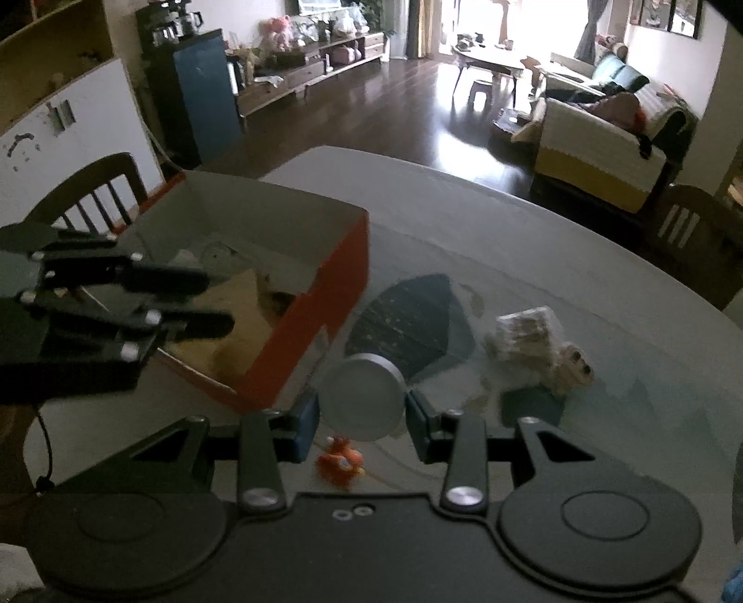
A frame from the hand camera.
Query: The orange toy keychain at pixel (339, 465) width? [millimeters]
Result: 37 millimeters.
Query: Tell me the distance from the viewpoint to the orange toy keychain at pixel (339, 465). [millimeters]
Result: 272 millimeters.
